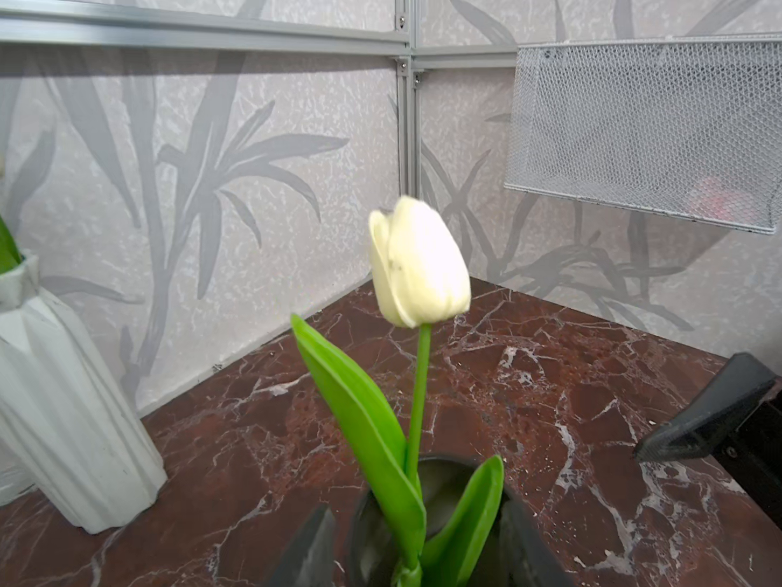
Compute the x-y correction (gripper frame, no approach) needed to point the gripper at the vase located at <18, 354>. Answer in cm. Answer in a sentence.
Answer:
To center the vase located at <18, 354> on the tool axis, the gripper moves 27.6cm to the left and 4.8cm down.
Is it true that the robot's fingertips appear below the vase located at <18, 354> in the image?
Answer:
Yes.
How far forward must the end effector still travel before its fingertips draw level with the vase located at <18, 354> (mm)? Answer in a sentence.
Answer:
The gripper's remaining advance to be level with the vase located at <18, 354> is 157mm.
